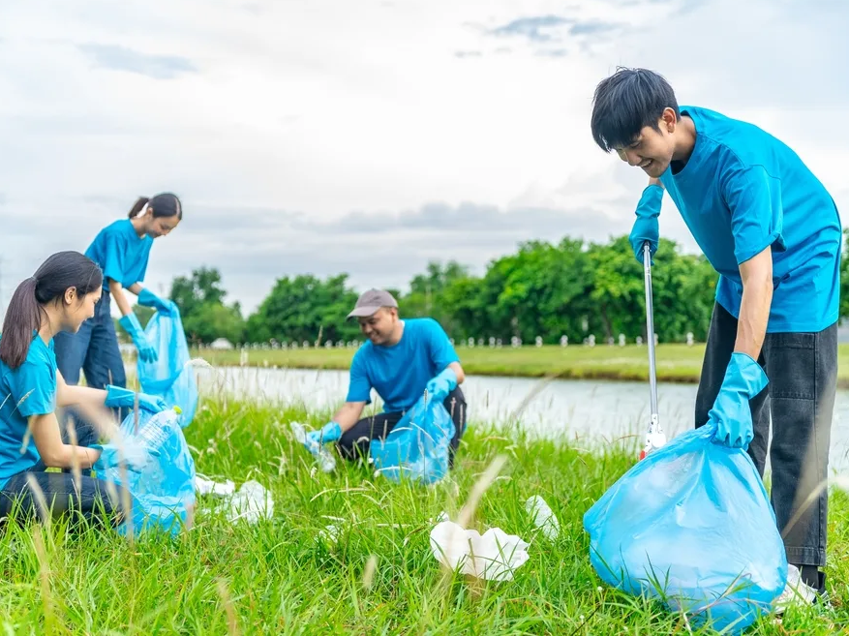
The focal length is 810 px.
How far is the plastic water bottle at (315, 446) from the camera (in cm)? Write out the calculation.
Edge pixels: (292, 421), (334, 470)
True span: about 28.9 cm
Span in the image = sqrt((334 - 292)^2 + (470 - 421)^2) = 65 px
Distance from the camera = focal length * true span / span in the image = 810 * 28.9 / 65 = 360.1 cm
